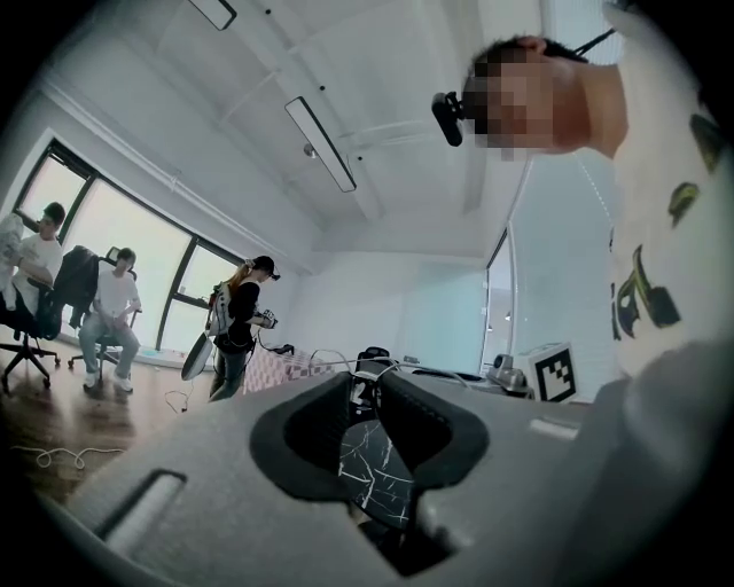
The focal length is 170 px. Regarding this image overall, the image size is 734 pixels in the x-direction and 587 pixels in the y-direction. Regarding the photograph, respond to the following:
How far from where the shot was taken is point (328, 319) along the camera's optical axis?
292.4 cm

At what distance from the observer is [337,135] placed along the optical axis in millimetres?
1800

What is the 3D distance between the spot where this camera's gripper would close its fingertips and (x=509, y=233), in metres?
1.885

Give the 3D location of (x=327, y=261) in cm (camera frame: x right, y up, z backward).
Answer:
(-82.0, 61.2, -344.7)

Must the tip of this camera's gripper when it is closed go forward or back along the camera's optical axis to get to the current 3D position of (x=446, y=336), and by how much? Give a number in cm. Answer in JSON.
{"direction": "forward", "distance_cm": 199.9}

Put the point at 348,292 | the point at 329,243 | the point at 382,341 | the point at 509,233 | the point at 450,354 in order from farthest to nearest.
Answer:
the point at 329,243 > the point at 348,292 > the point at 382,341 > the point at 450,354 > the point at 509,233

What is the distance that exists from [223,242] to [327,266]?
75.14 inches

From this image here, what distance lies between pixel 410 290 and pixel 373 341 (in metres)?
0.928

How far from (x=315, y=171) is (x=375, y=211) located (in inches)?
50.74

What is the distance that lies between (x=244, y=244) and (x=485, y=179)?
12.585 ft

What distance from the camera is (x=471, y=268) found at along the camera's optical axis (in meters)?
2.282

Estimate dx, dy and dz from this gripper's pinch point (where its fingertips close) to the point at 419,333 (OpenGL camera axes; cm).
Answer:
(69.2, -50.9, -215.7)

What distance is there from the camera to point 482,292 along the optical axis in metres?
2.106

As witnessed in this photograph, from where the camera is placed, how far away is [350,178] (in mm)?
1980

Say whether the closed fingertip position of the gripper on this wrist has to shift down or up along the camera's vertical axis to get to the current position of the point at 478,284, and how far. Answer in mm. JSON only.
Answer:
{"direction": "up", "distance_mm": 150}

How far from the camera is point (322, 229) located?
12.744 feet

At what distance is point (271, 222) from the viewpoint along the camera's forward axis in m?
2.715

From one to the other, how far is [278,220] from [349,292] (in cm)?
187.9

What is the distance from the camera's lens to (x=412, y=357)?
218.7 cm

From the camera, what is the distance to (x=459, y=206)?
248.2 cm

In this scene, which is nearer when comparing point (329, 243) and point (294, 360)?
point (294, 360)

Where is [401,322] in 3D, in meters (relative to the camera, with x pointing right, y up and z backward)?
(0.489, -0.441, -2.418)

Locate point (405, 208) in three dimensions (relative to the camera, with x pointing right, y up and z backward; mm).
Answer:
(686, 1530, -2934)

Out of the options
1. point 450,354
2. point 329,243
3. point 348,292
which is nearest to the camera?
point 450,354

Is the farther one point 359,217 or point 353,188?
point 359,217

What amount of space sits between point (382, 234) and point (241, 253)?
2533mm
